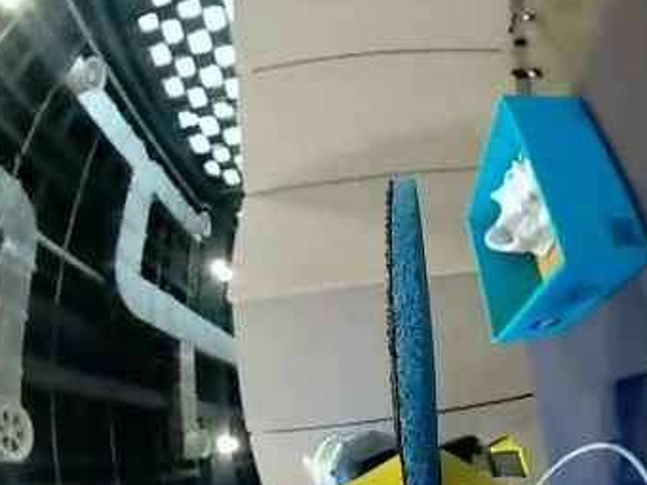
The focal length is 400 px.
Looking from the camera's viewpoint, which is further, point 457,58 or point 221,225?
point 221,225

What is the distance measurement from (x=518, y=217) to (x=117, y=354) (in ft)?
17.650

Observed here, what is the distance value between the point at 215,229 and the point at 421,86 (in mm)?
4859

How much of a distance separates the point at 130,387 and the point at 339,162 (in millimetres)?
4307

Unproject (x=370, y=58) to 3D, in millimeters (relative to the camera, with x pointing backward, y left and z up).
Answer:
(-2321, -226, 1159)

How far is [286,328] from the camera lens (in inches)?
77.98

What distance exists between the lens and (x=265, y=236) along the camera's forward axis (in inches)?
88.95

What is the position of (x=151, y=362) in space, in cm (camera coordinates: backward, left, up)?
(-535.8, 262.0, -160.4)

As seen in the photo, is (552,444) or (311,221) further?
(311,221)

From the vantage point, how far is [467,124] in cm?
233.4

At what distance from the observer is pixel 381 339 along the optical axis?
188.9cm

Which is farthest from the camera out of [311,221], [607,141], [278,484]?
[311,221]

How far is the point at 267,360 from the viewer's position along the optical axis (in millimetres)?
1968

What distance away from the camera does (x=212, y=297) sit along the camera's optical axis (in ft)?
21.262

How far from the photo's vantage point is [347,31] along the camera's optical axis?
2269 mm

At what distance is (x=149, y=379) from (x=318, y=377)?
14.211 feet

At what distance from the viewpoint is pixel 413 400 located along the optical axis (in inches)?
3.09
